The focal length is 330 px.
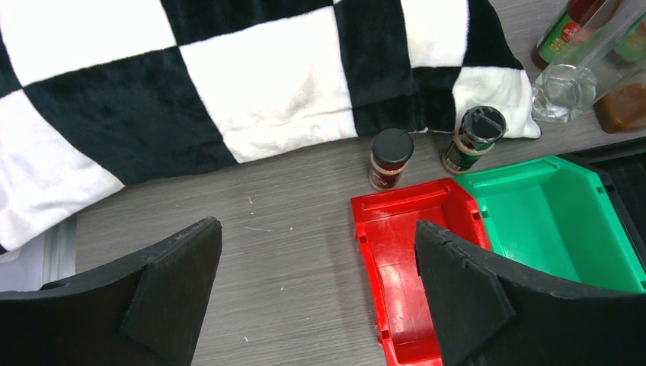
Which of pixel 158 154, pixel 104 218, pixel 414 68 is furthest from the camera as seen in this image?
pixel 104 218

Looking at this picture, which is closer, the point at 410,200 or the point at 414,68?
the point at 414,68

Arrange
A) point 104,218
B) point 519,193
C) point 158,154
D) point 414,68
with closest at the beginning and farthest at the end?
1. point 414,68
2. point 158,154
3. point 519,193
4. point 104,218

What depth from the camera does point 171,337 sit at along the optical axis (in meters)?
0.10

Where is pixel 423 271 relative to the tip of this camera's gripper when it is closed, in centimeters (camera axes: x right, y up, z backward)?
(4.4, -1.8, 1.3)

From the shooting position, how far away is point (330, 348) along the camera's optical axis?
0.37 m

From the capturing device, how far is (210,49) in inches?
11.70

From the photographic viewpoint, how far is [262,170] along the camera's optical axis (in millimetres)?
440

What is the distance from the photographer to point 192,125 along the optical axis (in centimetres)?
34.1

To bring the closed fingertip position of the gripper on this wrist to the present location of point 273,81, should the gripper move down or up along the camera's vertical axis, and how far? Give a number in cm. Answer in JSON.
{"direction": "up", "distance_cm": 11.8}

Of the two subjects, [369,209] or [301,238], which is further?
[301,238]

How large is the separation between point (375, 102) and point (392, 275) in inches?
7.79

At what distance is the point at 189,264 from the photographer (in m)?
0.11

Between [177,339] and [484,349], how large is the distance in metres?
0.09

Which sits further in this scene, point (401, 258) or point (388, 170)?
point (401, 258)

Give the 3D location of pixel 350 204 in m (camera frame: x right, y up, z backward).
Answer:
(0.032, -0.022, -0.375)

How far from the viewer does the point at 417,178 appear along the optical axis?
0.42 m

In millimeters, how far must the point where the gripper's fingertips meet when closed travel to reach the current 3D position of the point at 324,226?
264

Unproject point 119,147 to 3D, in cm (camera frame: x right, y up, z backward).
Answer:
(-21.9, 4.1, -35.3)

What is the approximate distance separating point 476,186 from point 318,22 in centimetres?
23.9

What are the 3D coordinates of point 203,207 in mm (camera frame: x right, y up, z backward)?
(-158, -30, -434)

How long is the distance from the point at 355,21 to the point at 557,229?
1.064 feet

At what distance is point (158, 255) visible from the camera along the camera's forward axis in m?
0.10

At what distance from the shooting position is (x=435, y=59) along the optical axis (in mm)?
326

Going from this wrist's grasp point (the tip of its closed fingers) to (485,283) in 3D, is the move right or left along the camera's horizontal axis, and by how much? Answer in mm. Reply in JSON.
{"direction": "right", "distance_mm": 45}

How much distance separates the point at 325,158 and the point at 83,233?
34.3 cm

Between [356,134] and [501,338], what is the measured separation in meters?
0.30
